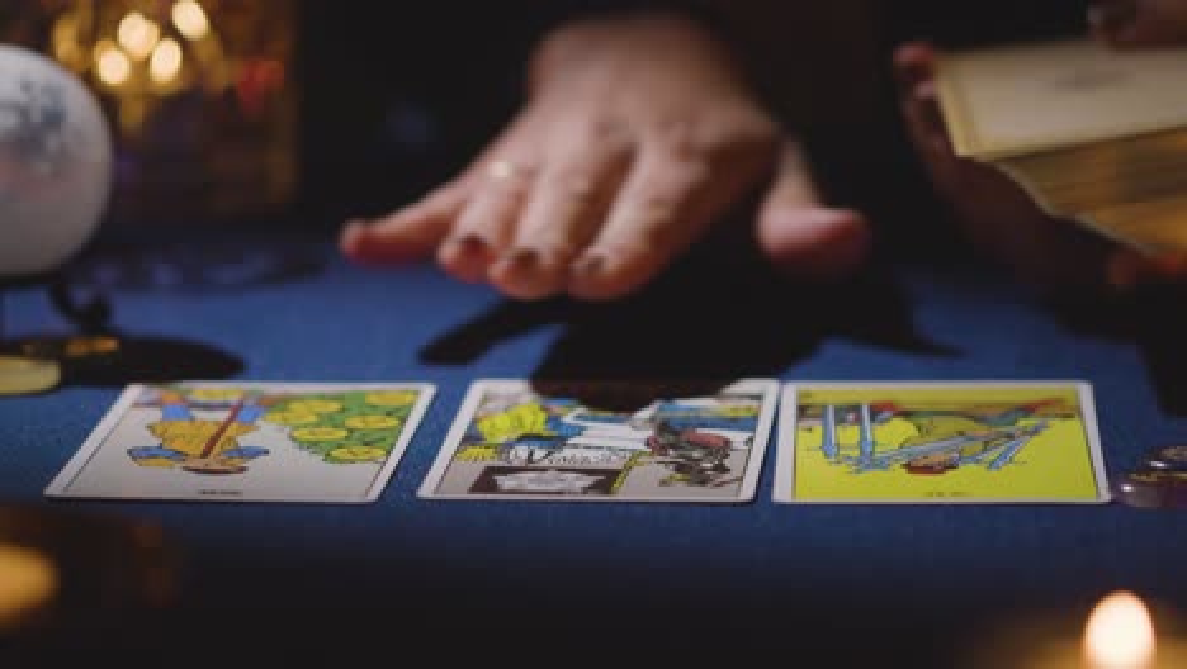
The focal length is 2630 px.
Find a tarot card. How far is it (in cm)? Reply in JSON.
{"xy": [244, 442], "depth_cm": 57.9}
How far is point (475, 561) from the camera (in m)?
0.521
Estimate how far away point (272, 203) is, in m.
0.778
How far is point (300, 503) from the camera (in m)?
0.548
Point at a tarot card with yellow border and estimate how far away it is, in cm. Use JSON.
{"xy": [939, 444], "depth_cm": 56.5}
